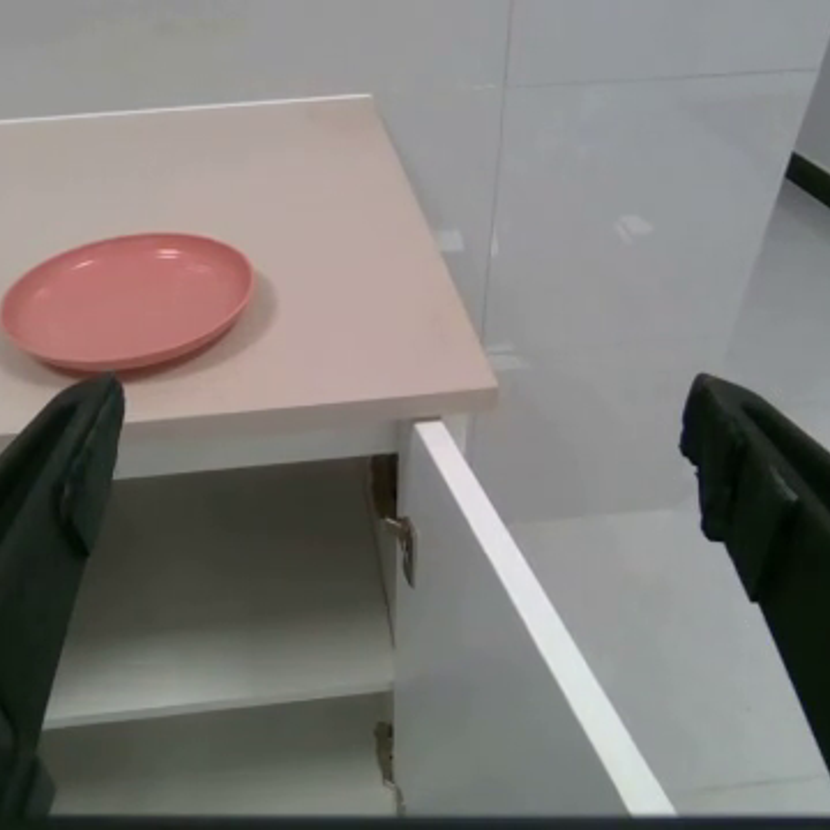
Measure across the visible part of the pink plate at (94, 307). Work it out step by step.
Real span ≈ 16.5 cm
Endpoints: (0, 321), (251, 285)
Span in the image = √((251 - 0)² + (321 - 285)²) = 254 px
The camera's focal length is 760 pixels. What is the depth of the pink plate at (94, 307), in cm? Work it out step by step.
Depth = focal length · real span / span in the image = 760 · 16.5 / 254 = 49.4 cm
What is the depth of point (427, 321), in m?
0.495
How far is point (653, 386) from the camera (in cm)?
132.1
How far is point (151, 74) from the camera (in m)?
0.864
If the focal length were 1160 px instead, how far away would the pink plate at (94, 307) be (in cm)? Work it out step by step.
Depth = focal length · real span / span in the image = 1160 · 16.5 / 254 = 75.4 cm
